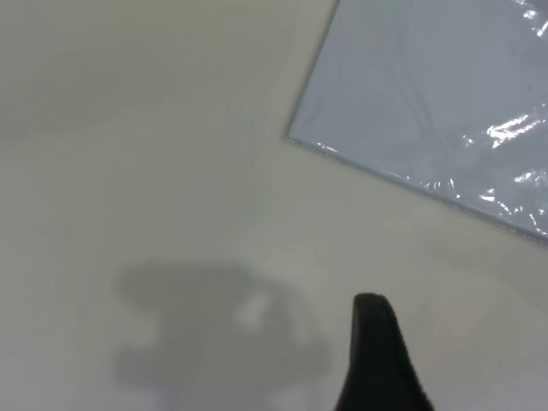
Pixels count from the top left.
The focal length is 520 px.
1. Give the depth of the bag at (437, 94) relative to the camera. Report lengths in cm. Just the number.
45.5
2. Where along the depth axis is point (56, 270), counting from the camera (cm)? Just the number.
40.9
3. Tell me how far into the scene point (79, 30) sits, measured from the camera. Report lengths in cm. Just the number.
43.4
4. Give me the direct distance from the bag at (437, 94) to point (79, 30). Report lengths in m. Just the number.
0.304
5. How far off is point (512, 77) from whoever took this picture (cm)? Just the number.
46.3
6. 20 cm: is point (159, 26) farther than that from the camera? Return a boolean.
True
